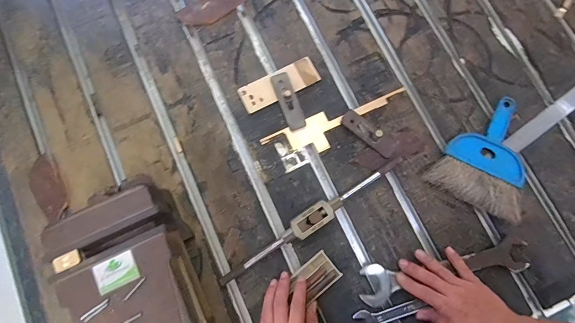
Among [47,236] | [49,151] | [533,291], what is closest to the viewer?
[47,236]

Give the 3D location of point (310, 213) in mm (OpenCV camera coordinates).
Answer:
(34, 79, 491)

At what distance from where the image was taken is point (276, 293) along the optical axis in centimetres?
46.0

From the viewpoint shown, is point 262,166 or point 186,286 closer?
point 186,286

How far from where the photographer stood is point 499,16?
56.6cm

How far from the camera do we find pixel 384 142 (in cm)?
51.5

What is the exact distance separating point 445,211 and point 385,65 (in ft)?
0.856

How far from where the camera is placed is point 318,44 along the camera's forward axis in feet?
1.861

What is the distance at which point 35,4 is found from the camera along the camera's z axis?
58.2 cm

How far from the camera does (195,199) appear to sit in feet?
1.715

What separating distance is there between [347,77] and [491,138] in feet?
0.818

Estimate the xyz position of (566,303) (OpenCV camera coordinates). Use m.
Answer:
(0.412, 0.209, 0.475)

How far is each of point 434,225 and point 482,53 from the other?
12.10 inches

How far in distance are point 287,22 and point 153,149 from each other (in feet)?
1.044

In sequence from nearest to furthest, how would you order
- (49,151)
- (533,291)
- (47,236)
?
(47,236)
(533,291)
(49,151)

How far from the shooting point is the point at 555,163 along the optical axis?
519mm

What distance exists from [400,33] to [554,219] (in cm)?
38.6

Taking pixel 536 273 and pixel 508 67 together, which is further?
pixel 508 67

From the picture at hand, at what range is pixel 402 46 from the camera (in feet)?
1.837

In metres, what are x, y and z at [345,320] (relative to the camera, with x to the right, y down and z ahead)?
(0.085, 0.233, 0.472)

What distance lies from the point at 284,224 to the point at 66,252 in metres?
0.289

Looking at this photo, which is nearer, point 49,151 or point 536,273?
point 536,273

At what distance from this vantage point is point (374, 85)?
0.545 meters
